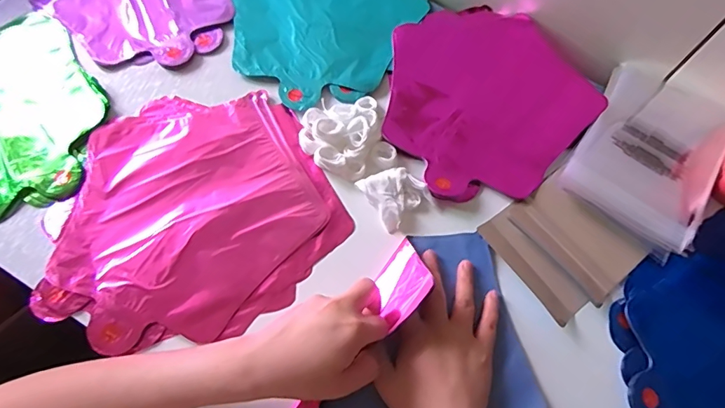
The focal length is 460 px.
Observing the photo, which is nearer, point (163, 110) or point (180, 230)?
point (180, 230)

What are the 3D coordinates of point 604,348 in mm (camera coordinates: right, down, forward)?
(213, 128, 405)

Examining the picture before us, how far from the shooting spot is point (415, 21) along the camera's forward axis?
55.4 cm

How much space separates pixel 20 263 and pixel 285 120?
280mm

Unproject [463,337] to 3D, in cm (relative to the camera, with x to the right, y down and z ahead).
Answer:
(8.6, 11.3, 38.9)

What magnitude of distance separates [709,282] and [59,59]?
0.742 meters

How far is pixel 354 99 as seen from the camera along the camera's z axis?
499 mm

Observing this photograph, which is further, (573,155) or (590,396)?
(573,155)

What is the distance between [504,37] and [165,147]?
15.87 inches

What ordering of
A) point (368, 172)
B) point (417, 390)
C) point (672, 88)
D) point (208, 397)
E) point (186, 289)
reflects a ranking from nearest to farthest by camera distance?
point (208, 397), point (417, 390), point (186, 289), point (368, 172), point (672, 88)

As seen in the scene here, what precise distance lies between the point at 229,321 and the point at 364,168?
7.54 inches

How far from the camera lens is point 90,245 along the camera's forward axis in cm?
42.2

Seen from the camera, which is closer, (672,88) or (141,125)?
(141,125)

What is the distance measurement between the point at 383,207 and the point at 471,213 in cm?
9.0

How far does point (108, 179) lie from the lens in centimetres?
45.0

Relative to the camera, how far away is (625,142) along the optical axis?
1.566ft

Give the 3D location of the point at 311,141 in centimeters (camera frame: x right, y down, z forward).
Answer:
(-5.2, -6.4, 47.2)

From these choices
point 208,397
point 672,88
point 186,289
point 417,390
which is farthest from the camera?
point 672,88

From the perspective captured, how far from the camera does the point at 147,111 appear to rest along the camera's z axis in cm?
48.6

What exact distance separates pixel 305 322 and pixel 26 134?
468 millimetres

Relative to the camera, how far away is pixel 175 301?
405 mm

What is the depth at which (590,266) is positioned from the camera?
44.2cm

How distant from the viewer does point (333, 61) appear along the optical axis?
517 mm
